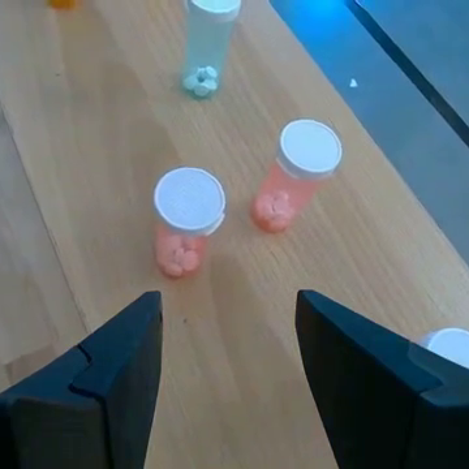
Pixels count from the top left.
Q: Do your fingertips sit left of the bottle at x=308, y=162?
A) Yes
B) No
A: A
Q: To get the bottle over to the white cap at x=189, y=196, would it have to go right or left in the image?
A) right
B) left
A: B
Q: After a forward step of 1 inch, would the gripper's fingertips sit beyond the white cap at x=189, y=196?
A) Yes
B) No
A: B
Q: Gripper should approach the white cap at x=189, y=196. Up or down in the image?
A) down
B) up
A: B
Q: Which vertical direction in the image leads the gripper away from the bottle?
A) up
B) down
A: B
